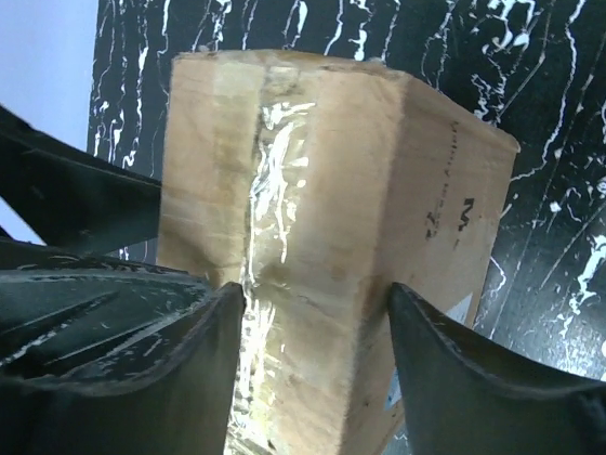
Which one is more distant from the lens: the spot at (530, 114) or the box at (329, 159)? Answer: spot at (530, 114)
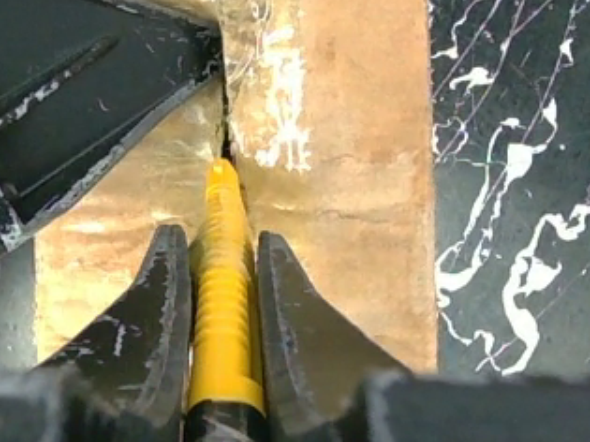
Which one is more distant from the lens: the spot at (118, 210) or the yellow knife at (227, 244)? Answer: spot at (118, 210)
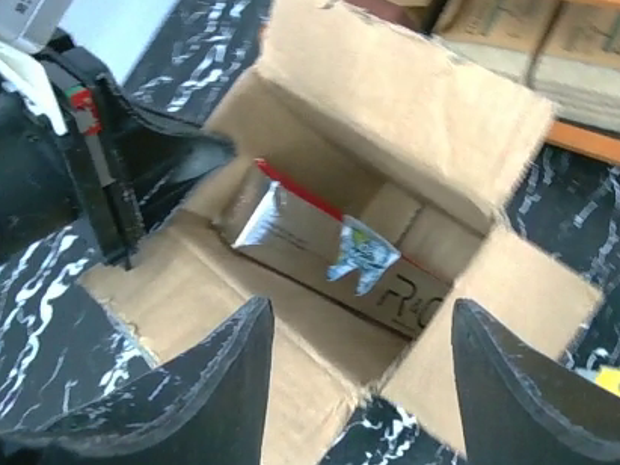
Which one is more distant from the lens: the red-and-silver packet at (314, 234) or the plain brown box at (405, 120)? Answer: red-and-silver packet
